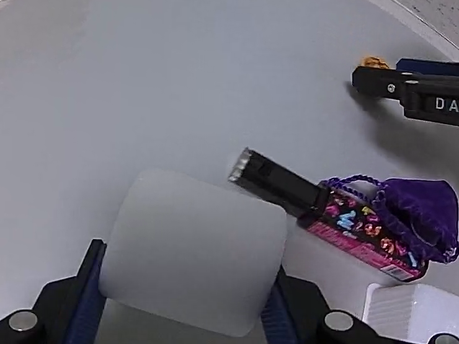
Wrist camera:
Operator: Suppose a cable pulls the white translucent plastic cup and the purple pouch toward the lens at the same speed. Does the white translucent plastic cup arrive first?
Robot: yes
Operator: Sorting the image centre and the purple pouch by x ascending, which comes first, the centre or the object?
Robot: the centre
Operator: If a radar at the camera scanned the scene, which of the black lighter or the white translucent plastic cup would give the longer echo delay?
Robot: the black lighter
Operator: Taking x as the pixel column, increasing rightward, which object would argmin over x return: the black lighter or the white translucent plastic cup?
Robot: the white translucent plastic cup
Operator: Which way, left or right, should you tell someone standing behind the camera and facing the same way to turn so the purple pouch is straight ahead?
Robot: right
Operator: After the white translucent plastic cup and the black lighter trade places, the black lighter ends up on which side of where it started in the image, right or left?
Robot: left
